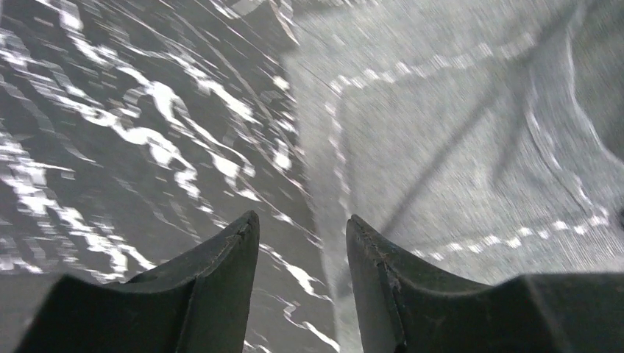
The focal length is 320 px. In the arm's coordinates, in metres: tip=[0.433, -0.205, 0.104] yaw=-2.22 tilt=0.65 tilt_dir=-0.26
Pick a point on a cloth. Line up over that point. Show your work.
Cloth: at (458, 93)
Going straight down, the gripper lands at: (336, 171)
Gap right in the picture ≈ 0.075 m
Gap up in the picture ≈ 0.055 m
Picture right, in the arm's axes = (cos(yaw), sin(yaw)) = (cos(-2.22), sin(-2.22)) = (-0.605, -0.797)
Picture up, in the arm's axes = (-sin(yaw), cos(yaw)) = (0.797, -0.605)
Move = gap right * picture right + gap up * picture up = 0.075 * (-0.605, -0.797) + 0.055 * (0.797, -0.605) = (-0.002, -0.093) m
Target = tip + move = (0.433, -0.205) + (-0.002, -0.093) = (0.431, -0.298) m
Length of the move = sqrt((-0.002)^2 + (-0.093)^2) = 0.093 m
Lined up already (within 0.02 m)? 0.093 >= 0.02, so no
